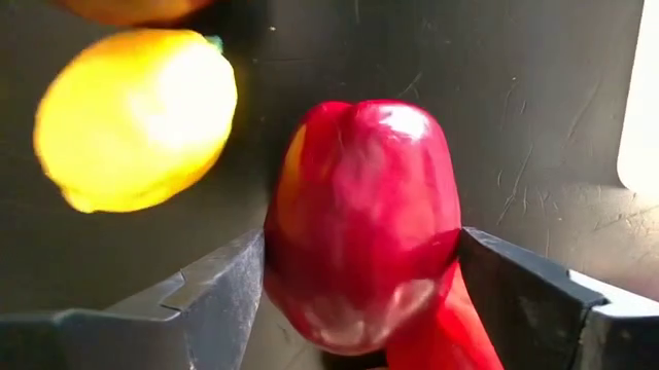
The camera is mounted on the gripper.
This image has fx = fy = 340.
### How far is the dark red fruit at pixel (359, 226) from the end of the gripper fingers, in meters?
0.013

